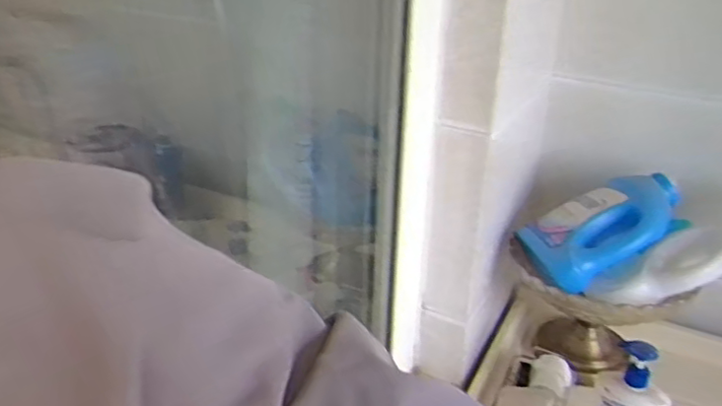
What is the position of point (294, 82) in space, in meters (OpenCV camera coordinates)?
(-0.095, -0.172, 0.944)

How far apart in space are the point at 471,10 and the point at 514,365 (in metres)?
0.565

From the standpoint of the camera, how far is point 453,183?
912mm

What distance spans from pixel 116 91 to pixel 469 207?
958 mm

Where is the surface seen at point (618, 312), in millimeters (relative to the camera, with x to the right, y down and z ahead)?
(370, 158, 951)

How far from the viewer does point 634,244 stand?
39.49 inches

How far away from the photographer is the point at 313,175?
1.013 m

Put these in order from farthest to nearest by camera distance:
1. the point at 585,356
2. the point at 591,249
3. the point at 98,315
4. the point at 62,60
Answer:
the point at 62,60, the point at 585,356, the point at 591,249, the point at 98,315

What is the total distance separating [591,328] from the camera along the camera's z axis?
1.082m

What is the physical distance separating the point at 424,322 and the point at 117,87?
0.928 metres

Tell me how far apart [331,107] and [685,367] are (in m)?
0.771

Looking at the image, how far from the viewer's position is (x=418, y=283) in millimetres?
999

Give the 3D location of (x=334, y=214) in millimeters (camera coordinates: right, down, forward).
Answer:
(-40, 17, 1013)

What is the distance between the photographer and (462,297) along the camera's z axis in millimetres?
994

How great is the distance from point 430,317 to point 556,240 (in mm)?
222

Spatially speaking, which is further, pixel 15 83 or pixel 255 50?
pixel 15 83

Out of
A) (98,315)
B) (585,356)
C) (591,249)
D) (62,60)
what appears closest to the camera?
(98,315)

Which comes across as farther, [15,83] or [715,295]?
[15,83]

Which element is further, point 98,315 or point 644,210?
point 644,210

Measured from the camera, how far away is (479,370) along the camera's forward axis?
3.421ft

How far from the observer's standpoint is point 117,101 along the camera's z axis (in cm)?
152.7

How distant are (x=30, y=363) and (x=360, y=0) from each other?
682 mm

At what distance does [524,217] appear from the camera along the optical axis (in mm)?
1130
